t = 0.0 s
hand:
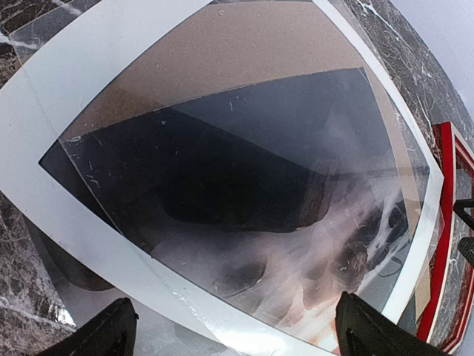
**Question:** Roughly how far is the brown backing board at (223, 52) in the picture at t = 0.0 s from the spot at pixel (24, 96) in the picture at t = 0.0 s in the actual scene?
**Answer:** 12.7 cm

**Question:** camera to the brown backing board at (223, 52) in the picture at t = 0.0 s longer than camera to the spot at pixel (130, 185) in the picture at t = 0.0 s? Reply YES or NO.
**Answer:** YES

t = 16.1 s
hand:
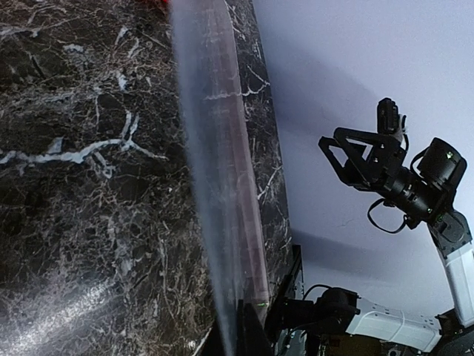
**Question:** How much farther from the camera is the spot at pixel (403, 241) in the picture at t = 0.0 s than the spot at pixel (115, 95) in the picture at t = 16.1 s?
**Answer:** 5.8 cm

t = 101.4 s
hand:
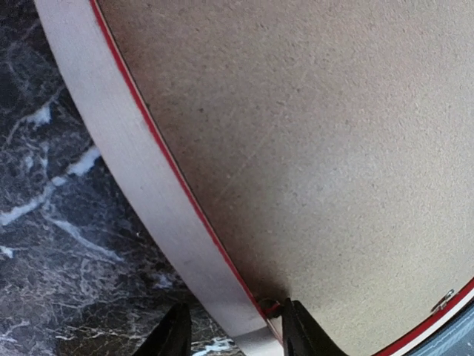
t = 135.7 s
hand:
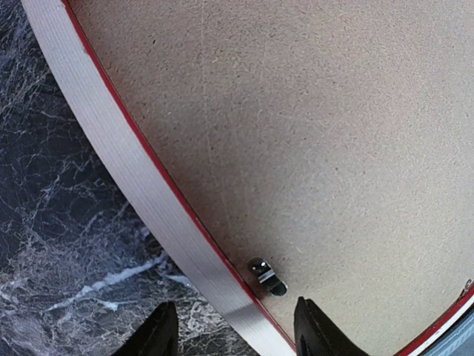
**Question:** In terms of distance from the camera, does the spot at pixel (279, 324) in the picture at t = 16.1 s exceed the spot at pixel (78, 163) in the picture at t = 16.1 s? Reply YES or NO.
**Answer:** YES

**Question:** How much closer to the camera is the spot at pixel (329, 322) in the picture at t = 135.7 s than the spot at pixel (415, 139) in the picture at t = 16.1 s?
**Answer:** 39.1 cm

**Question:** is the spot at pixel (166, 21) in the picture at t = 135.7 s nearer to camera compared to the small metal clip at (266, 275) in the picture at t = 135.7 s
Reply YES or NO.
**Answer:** YES

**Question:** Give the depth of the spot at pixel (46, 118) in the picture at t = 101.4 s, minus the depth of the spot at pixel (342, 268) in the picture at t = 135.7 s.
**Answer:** -3.8 cm

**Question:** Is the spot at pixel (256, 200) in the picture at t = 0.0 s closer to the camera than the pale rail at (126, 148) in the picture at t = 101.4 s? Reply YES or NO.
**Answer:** NO

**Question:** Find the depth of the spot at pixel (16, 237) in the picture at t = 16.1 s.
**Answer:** 9.8 cm

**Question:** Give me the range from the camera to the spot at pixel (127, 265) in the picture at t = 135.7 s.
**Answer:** 11.0 cm

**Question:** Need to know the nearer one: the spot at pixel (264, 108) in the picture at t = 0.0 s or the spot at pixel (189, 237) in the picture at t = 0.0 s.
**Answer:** The spot at pixel (189, 237) in the picture at t = 0.0 s

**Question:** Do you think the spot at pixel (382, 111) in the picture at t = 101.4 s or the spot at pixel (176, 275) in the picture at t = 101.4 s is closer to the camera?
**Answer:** The spot at pixel (382, 111) in the picture at t = 101.4 s

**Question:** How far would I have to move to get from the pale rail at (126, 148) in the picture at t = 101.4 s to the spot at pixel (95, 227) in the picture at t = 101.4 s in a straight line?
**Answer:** 4.4 cm

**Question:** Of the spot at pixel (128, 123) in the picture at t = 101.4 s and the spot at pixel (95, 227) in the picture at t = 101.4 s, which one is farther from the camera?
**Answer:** The spot at pixel (95, 227) in the picture at t = 101.4 s

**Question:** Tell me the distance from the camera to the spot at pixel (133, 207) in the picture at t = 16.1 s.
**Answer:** 17.8 cm

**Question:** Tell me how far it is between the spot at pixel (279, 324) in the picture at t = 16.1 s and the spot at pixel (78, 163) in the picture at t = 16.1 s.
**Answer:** 44.5 cm

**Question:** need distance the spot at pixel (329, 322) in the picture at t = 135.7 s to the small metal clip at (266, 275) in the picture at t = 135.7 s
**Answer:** 4.0 cm

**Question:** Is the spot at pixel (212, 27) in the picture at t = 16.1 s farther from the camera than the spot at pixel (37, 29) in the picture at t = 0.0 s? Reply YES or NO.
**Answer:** YES

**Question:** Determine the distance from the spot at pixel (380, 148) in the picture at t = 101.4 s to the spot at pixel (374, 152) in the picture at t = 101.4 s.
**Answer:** 0.3 cm

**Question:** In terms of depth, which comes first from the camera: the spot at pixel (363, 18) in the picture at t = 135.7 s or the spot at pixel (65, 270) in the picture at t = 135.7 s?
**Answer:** The spot at pixel (363, 18) in the picture at t = 135.7 s

